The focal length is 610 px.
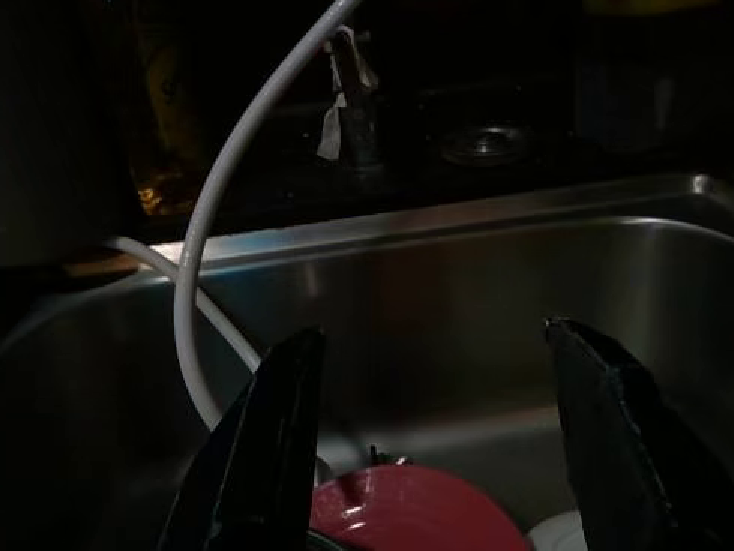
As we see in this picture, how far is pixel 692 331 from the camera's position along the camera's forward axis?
1.382 ft

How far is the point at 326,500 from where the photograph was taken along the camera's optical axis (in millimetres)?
448

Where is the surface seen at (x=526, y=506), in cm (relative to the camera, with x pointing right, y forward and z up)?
(12.0, 46.1, -17.5)

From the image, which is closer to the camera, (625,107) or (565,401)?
(565,401)

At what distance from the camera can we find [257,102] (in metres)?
0.349

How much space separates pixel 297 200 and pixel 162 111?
0.120 meters

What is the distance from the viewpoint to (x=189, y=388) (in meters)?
0.332

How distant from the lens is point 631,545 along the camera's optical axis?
2.90 inches

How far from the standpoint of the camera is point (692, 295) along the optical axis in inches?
16.37

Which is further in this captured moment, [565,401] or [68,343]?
[68,343]

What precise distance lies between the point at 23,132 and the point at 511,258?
0.347m

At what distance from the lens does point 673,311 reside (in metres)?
0.431

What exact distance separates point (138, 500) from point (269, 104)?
0.331m

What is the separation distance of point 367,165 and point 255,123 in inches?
6.07

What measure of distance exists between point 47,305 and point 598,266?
40.6 centimetres

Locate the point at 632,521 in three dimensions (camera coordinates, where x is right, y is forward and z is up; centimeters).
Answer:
(3.3, 7.4, -3.0)

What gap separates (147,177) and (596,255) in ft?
1.150

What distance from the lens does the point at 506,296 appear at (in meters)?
0.466

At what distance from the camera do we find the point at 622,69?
1.487 feet

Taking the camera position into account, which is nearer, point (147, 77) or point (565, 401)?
point (565, 401)

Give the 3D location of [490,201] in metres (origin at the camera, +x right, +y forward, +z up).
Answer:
(0.095, 0.465, 0.057)
